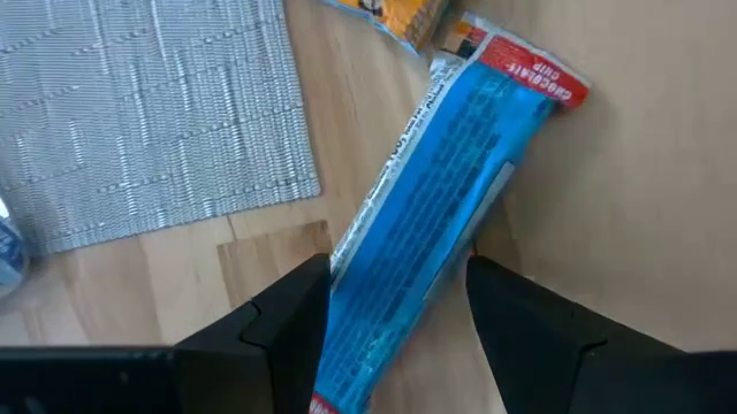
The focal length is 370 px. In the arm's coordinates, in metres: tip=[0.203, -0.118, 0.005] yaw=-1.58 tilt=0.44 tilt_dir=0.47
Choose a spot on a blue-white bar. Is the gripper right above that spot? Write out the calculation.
Blue-white bar: pixel (443, 197)
Spot straight below the gripper: (406, 275)
Gap right in the image ≈ 0.011 m
Gap up in the image ≈ 0.023 m
Image right, in the arm's axes = (cos(yaw), sin(yaw)) = (cos(-1.58), sin(-1.58)) = (-0.009, -1.000)
Image up, in the arm's axes = (-sin(yaw), cos(yaw)) = (1.000, -0.009)
Move = gap right × image right + gap up × image up = 0.011 × (-0.009, -1.000) + 0.023 × (1.000, -0.009) = (0.023, -0.011) m
Target = tip + move = (0.203, -0.118) + (0.023, -0.011) = (0.226, -0.129) m
Length of the move = √(0.023² + (-0.011)²) = 0.025 m
Lined up (within 0.02 m)? 0.025 ≥ 0.02, so no
